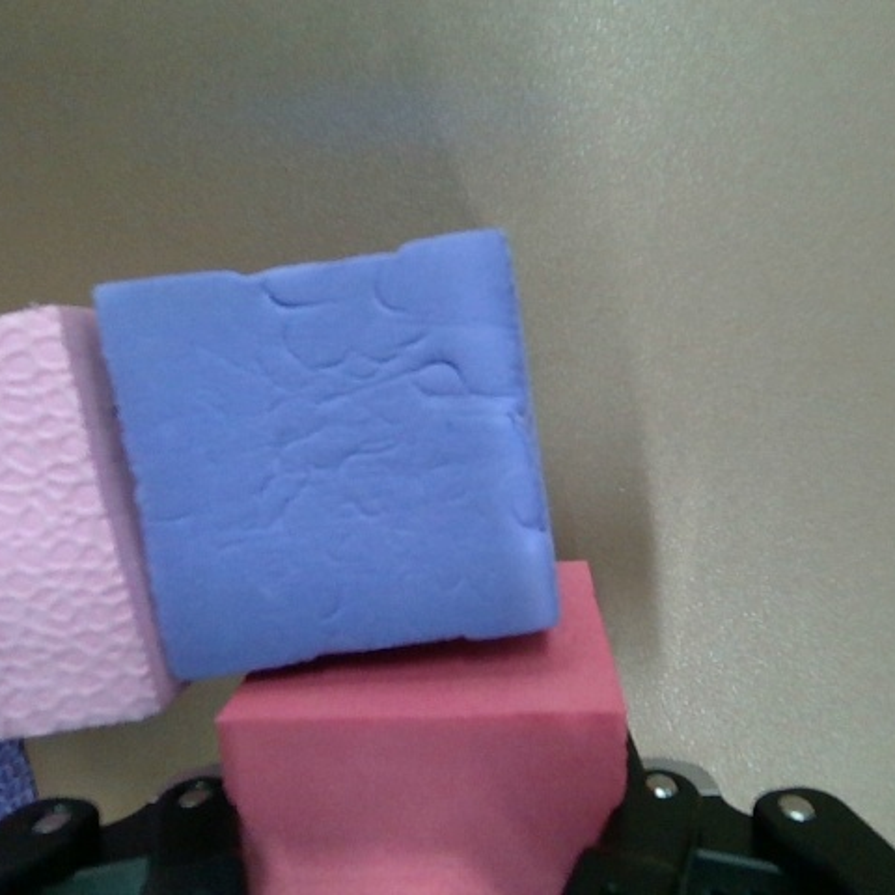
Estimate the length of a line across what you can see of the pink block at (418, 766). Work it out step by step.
Real size ~ 5.7 cm
Opposite edges: (241, 814), (623, 711)
Size in the image = sqrt((623 - 241)**2 + (814 - 711)**2) = 396 px
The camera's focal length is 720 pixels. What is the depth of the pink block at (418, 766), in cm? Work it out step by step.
Depth = focal length * real size / size in the image = 720 * 5.7 / 396 = 10.4 cm
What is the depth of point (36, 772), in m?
0.170
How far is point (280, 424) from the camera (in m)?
0.104
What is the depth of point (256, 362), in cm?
10.3
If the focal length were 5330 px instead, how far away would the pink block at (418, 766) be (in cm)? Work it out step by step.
Depth = focal length * real size / size in the image = 5330 * 5.7 / 396 = 76.7 cm
